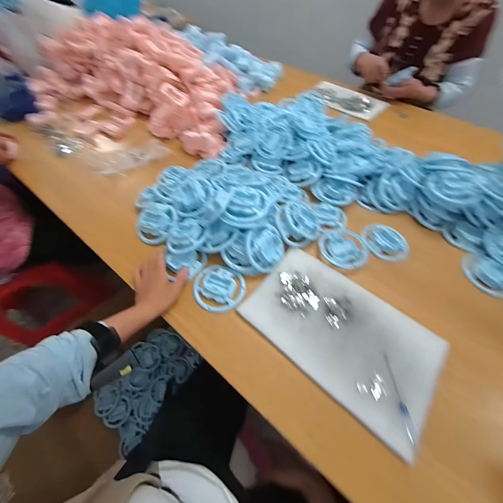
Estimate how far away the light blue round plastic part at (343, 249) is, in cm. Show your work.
Opposite edges: (319, 250), (368, 250)
Actual size ≈ 11.4 cm
Size in pixels = 368 - 319 = 49 px
Focal length ≈ 230 px
Distance from the camera = focal length * actual size / size in pixels = 230 * 11.4 / 49 = 53.5 cm
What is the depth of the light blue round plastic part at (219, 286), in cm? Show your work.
Opposite edges: (192, 288), (246, 288)
Actual size ≈ 10.9 cm
Size in pixels = 246 - 192 = 54 px
Distance from the camera = focal length * actual size / size in pixels = 230 * 10.9 / 54 = 46.4 cm
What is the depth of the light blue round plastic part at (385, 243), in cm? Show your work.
Opposite edges: (361, 233), (408, 253)
Actual size ≈ 12.2 cm
Size in pixels = sqrt((408 - 361)^2 + (253 - 233)^2) = 51 px
Distance from the camera = focal length * actual size / size in pixels = 230 * 12.2 / 51 = 55.0 cm
